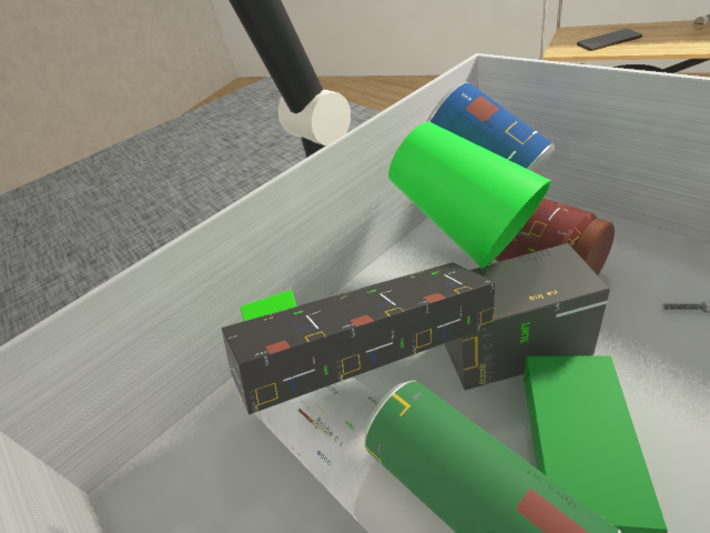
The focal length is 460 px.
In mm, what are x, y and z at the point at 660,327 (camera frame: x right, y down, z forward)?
(280, 55, 421)

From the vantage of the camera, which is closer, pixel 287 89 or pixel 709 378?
pixel 709 378

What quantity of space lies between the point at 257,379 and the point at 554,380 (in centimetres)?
23.7

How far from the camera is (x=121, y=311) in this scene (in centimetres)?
36.2

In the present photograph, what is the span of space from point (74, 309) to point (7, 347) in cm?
4.6

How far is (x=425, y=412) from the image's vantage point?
262 millimetres

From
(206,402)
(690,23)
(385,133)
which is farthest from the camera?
(690,23)

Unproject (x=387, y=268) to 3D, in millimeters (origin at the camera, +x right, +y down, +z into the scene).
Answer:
(39, 2, 551)

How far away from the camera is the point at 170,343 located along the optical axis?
1.327 ft

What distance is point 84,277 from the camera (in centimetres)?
66.4

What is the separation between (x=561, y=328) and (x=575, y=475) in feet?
0.381

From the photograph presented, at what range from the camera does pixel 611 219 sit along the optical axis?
541 mm

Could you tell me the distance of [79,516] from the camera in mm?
350

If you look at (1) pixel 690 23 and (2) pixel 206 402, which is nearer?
(2) pixel 206 402

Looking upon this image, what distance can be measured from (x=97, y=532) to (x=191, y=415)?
11.5 centimetres

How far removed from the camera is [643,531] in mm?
281

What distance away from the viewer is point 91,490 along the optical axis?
1.331ft
